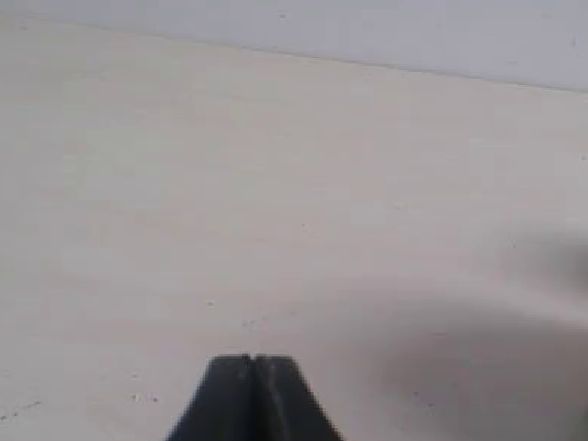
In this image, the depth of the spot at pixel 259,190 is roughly 48 cm.
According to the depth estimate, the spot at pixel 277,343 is 37 cm from the camera.
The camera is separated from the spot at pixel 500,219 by 49 cm.
